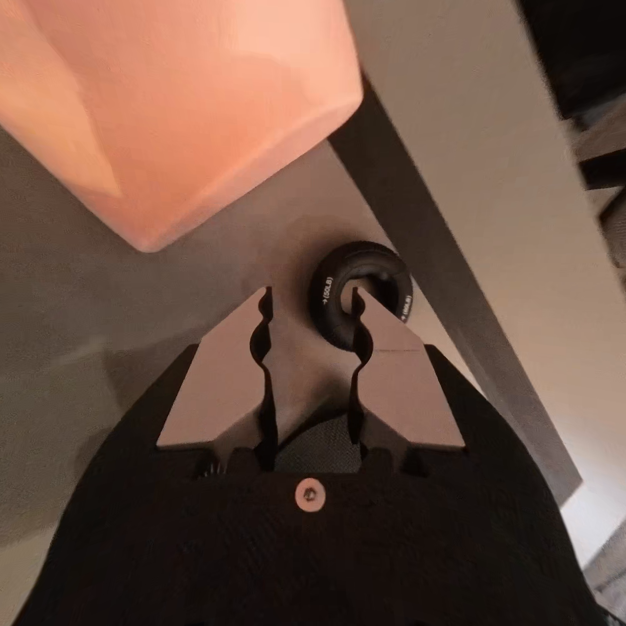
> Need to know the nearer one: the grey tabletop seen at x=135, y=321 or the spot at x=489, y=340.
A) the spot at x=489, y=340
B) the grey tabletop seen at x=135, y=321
B
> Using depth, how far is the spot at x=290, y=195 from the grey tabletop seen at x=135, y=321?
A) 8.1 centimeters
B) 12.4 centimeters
B
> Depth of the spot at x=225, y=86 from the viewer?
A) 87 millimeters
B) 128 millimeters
A
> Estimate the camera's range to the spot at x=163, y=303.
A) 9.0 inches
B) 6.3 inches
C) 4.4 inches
B
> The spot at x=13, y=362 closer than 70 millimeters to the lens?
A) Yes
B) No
B
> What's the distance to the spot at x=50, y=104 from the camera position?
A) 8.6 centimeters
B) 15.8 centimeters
A
